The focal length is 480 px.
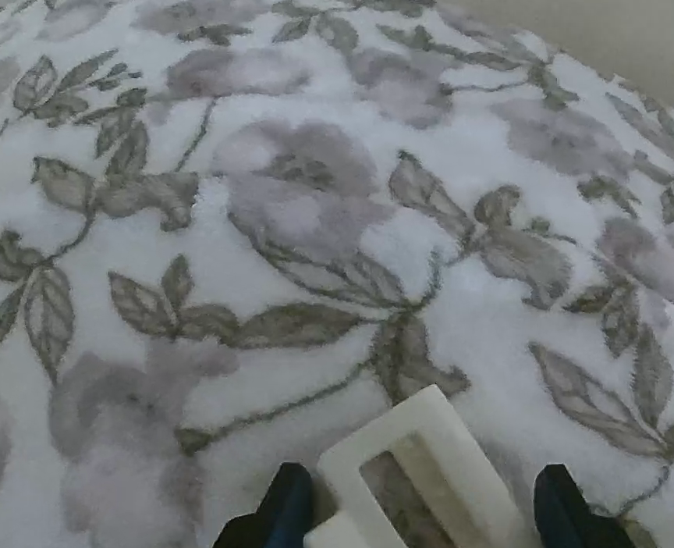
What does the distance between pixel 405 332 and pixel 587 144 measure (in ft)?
0.479

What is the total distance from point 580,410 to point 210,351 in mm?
117

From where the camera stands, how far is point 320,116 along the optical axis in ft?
0.630

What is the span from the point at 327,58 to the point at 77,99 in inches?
4.69

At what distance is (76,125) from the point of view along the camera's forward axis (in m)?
0.181

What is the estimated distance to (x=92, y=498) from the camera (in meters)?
0.110

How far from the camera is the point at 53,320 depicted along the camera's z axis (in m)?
0.136

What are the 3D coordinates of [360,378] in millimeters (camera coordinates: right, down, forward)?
(7, 30, 136)

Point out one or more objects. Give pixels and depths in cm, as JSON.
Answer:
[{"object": "floral blanket", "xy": [265, 207], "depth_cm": 15.6}]

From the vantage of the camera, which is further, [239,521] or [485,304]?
[485,304]

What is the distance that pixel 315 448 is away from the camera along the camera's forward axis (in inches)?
4.88

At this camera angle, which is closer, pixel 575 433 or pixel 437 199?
pixel 575 433

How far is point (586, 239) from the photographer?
0.175m

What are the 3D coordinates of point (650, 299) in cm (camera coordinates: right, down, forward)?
(11.7, 0.6, 15.4)

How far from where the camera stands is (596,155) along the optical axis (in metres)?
0.205

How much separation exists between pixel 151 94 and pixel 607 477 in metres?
0.233

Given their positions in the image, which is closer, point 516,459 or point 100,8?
point 516,459

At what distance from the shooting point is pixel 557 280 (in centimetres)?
15.6
